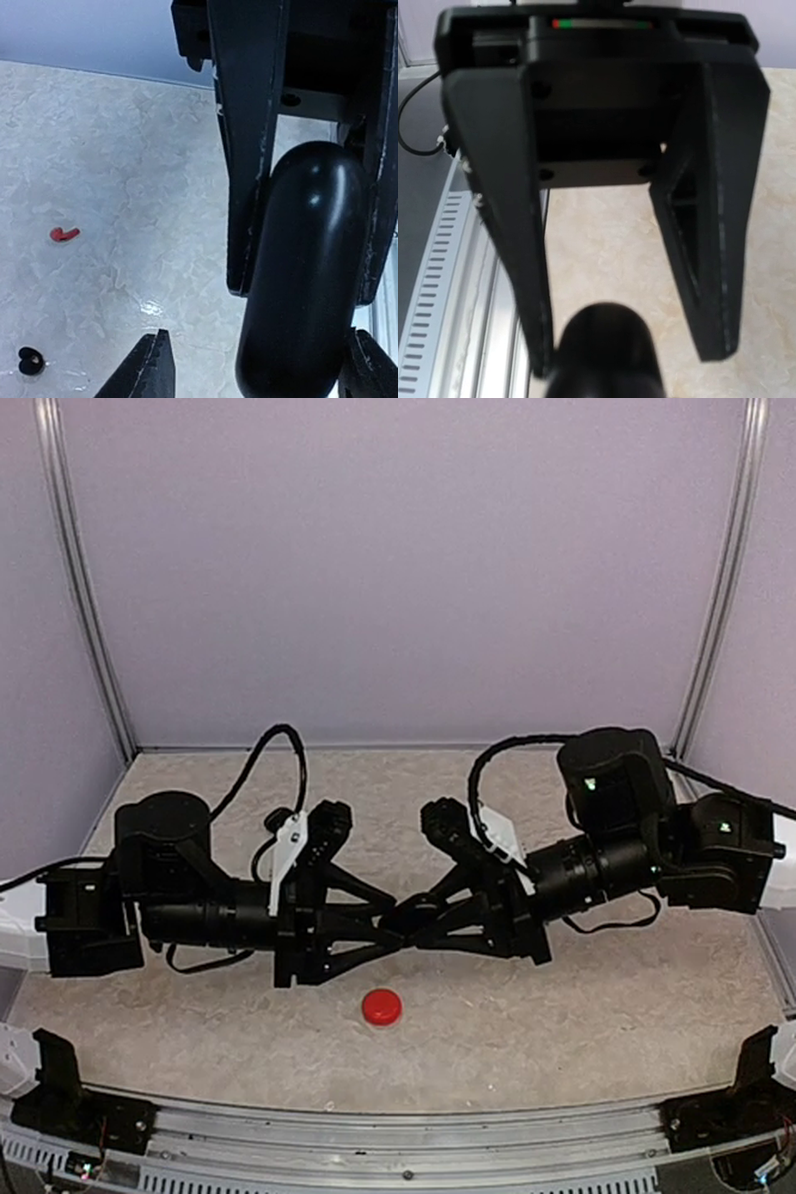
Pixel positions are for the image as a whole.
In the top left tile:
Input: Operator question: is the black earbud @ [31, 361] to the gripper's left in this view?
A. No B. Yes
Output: B
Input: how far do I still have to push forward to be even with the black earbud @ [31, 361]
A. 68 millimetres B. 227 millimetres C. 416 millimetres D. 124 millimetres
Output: D
